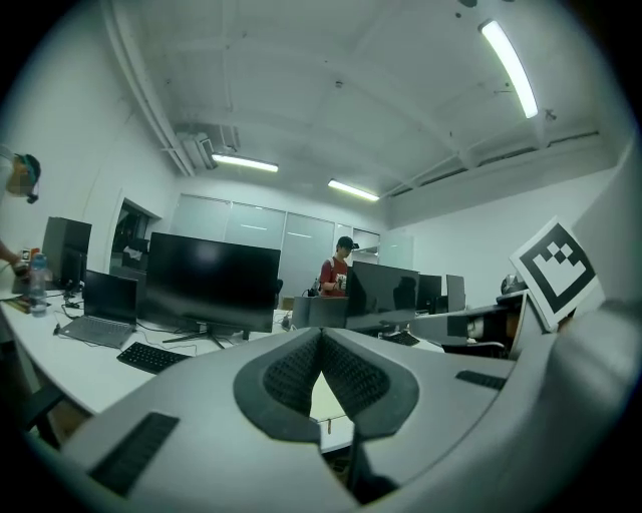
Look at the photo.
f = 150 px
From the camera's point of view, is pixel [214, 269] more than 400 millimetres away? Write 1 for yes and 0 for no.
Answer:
1
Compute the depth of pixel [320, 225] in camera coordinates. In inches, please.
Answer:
Approximately 153.5 inches
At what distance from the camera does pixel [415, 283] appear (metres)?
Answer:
Approximately 1.025 metres
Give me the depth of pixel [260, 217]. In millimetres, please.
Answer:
Approximately 3316 millimetres
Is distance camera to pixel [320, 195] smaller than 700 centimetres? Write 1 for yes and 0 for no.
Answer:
1
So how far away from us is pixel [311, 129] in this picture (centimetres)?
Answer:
Approximately 254.3 centimetres
